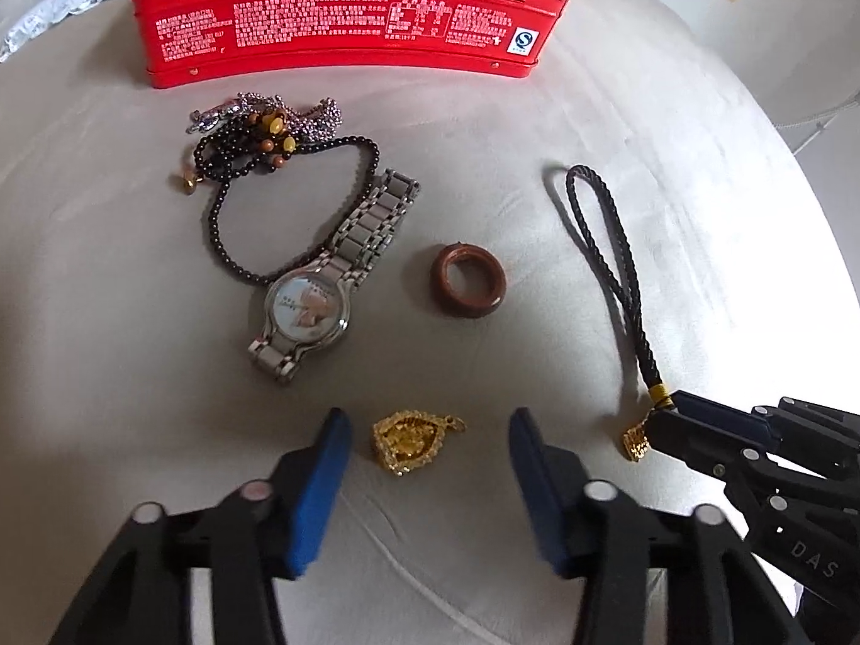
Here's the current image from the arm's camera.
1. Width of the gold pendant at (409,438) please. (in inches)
0.7 in
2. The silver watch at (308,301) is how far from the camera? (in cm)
12.9 cm
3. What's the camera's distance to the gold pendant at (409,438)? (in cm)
12.4 cm
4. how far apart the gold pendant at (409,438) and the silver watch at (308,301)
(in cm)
5.8 cm
